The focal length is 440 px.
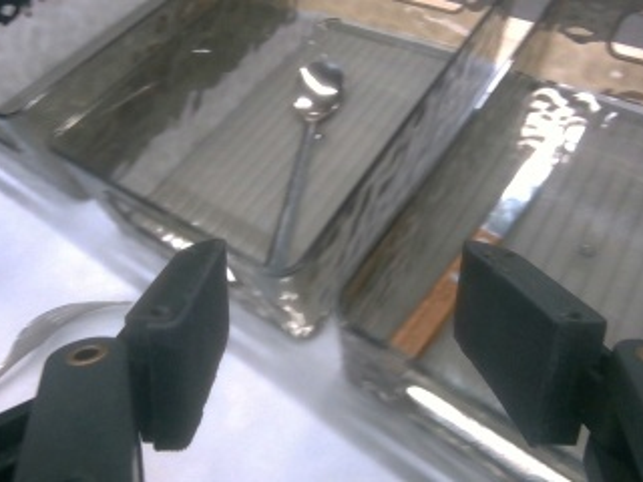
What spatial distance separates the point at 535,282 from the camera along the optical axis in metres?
0.082

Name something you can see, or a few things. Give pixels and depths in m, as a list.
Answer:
- wooden-handled utensil (435, 302): 0.228 m

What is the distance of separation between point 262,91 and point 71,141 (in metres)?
0.142

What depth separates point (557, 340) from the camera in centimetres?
7.1

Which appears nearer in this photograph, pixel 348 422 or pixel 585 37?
pixel 348 422

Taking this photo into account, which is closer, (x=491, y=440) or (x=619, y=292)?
(x=491, y=440)

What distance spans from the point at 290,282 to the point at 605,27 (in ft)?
0.850

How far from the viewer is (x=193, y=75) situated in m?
0.310

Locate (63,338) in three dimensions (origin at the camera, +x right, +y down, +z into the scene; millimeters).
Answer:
(-144, 54, 236)

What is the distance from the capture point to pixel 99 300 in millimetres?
249

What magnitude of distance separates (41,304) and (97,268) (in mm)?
37

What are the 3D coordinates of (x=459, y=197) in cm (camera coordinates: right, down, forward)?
(8.2, -2.6, 26.5)

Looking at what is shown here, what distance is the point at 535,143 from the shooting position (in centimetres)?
28.7

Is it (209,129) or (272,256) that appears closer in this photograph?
(272,256)

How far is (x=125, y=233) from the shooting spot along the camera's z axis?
0.273m

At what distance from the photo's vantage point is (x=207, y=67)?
0.315m

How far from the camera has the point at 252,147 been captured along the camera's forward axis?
0.997 ft

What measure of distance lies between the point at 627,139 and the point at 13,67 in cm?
45.9
